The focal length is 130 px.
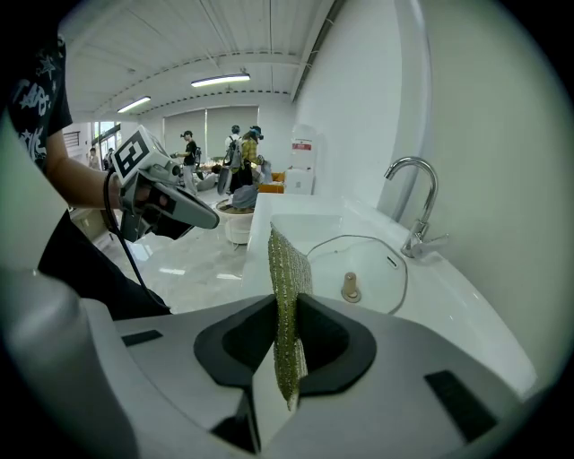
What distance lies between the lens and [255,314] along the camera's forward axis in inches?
2.96

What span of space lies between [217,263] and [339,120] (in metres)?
1.717

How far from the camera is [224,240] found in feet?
5.450

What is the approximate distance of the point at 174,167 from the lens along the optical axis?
17.1 centimetres

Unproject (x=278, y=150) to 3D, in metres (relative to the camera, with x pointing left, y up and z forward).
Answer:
(0.275, 2.265, 3.621)

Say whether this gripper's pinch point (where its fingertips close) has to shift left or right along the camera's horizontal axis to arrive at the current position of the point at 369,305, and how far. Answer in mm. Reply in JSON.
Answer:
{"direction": "right", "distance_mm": 243}

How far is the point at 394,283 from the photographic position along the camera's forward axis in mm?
305

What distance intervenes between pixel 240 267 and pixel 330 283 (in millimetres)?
1112

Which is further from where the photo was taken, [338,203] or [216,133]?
[216,133]

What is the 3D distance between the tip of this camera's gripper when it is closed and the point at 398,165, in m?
0.393

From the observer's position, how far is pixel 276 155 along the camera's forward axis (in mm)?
3679

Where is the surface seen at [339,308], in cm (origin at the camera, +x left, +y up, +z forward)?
(-3.4, -5.3, 7.9)

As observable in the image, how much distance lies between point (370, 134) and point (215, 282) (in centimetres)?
156.7

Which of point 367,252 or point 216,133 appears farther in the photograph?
point 216,133

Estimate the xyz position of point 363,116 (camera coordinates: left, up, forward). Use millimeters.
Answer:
(-412, 607, 561)

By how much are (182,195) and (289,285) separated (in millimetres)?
180

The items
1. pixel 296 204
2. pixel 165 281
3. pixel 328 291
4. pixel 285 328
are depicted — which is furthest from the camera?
pixel 165 281

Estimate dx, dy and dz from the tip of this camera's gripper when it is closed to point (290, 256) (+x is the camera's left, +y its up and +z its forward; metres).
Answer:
(-0.009, 0.030, 0.004)

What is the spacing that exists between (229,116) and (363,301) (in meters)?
4.984

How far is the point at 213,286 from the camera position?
109.0cm

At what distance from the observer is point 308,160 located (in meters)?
1.373

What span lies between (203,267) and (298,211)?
4.084 feet

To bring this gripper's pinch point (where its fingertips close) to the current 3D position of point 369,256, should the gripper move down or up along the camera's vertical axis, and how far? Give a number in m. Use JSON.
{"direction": "down", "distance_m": 0.044}

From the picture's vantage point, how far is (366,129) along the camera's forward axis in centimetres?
55.8

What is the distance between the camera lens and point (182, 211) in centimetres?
15.7

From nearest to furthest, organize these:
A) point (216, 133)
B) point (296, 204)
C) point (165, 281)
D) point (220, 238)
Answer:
1. point (296, 204)
2. point (165, 281)
3. point (220, 238)
4. point (216, 133)

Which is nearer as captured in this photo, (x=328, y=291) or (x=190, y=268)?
(x=328, y=291)
